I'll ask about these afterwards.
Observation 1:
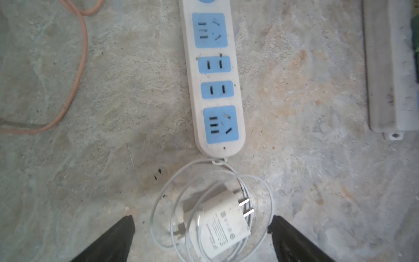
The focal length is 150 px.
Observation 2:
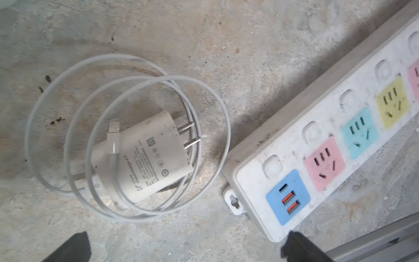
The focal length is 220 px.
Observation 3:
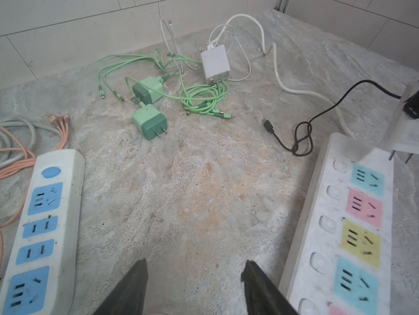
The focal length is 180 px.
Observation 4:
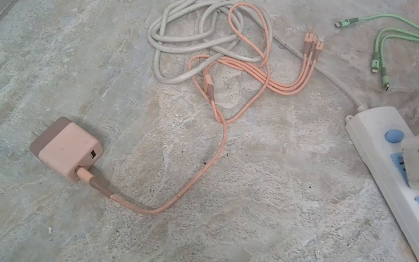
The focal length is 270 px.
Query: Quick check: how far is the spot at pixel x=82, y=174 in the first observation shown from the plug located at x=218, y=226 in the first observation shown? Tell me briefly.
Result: Just about 150 mm.
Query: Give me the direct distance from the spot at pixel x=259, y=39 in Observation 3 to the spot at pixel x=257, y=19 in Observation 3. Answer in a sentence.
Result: I'd say 134 mm.
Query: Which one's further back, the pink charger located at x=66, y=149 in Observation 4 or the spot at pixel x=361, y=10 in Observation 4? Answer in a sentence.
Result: It's the spot at pixel x=361, y=10 in Observation 4.
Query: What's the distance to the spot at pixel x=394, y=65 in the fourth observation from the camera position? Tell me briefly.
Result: 373 mm from the camera.
